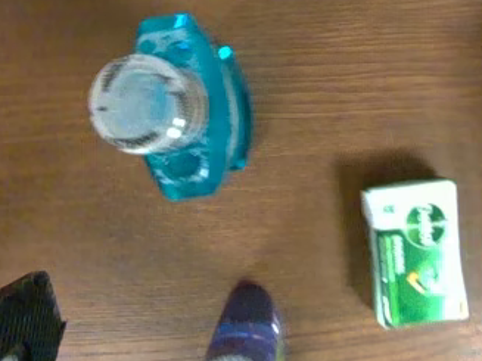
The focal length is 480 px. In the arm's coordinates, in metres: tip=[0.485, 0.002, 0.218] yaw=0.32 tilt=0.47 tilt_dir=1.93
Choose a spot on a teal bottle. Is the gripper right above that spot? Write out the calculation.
Teal bottle: pixel (176, 111)
Where the gripper would land: (297, 180)
Error right in the image ≈ -0.035 m
Error up in the image ≈ 0.039 m
Image right, in the arm's axes = (cos(yaw), sin(yaw)) = (cos(0.32), sin(0.32)) = (0.949, 0.315)
Image up, in the arm's axes = (-sin(yaw), cos(yaw)) = (-0.315, 0.949)
Move = error right · image right + error up · image up = -0.035 · (0.949, 0.315) + 0.039 · (-0.315, 0.949) = (-0.045, 0.026) m
Goal = tip + move = (0.485, 0.002) + (-0.045, 0.026) = (0.440, 0.028) m
Length of the move = √((-0.045)² + 0.026²) = 0.052 m
Lined up (within 0.02 m)? 0.052 ≥ 0.02, so no
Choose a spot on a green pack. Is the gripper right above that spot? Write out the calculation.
Green pack: pixel (417, 254)
Where the gripper would land: (297, 180)
Error right in the image ≈ 0.075 m
Error up in the image ≈ -0.042 m
Image right, in the arm's axes = (cos(yaw), sin(yaw)) = (cos(0.32), sin(0.32)) = (0.949, 0.315)
Image up, in the arm's axes = (-sin(yaw), cos(yaw)) = (-0.315, 0.949)
Move = error right · image right + error up · image up = 0.075 · (0.949, 0.315) + (-0.042) · (-0.315, 0.949) = (0.084, -0.016) m
Goal = tip + move = (0.485, 0.002) + (0.084, -0.016) = (0.569, -0.014) m
Length of the move = √(0.084² + (-0.016)²) = 0.086 m
Lined up (within 0.02 m)? 0.086 ≥ 0.02, so no
